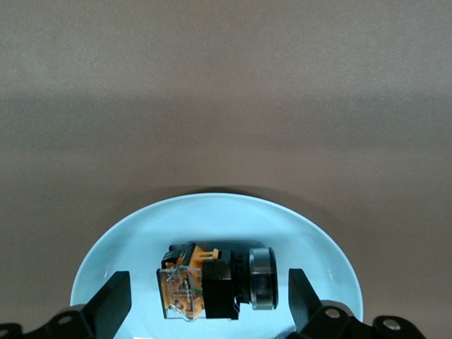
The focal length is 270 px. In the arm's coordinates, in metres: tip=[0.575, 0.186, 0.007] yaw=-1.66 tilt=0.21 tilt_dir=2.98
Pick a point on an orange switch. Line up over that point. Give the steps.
Orange switch: at (212, 283)
Going straight down, the gripper lands at: (211, 275)
Error right in the image: about 0.002 m
Error up in the image: about 0.006 m, after correcting for the viewing angle (in raw pixels, the point is below the landing spot)
Image right, in the arm's axes = (cos(yaw), sin(yaw)) = (cos(-1.66), sin(-1.66)) = (-0.089, -0.996)
Image up, in the arm's axes = (-sin(yaw), cos(yaw)) = (0.996, -0.089)
Move = error right * image right + error up * image up = 0.002 * (-0.089, -0.996) + 0.006 * (0.996, -0.089) = (0.006, -0.003) m
Target = tip + move = (0.575, 0.186) + (0.006, -0.003) = (0.581, 0.183) m
Length of the move = sqrt(0.006^2 + (-0.003)^2) = 0.007 m
Lined up to begin with (within 0.02 m)? 0.007 < 0.02, so yes
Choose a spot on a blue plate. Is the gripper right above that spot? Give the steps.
Blue plate: at (142, 234)
Going straight down, the gripper lands at: (211, 275)
Error right in the image: about -0.044 m
Error up in the image: about 0.020 m
Image right, in the arm's axes = (cos(yaw), sin(yaw)) = (cos(-1.66), sin(-1.66)) = (-0.089, -0.996)
Image up, in the arm's axes = (-sin(yaw), cos(yaw)) = (0.996, -0.089)
Move = error right * image right + error up * image up = -0.044 * (-0.089, -0.996) + 0.020 * (0.996, -0.089) = (0.024, 0.042) m
Target = tip + move = (0.575, 0.186) + (0.024, 0.042) = (0.599, 0.228) m
Length of the move = sqrt(0.024^2 + 0.042^2) = 0.048 m
Lined up (within 0.02 m)? 0.048 >= 0.02, so no
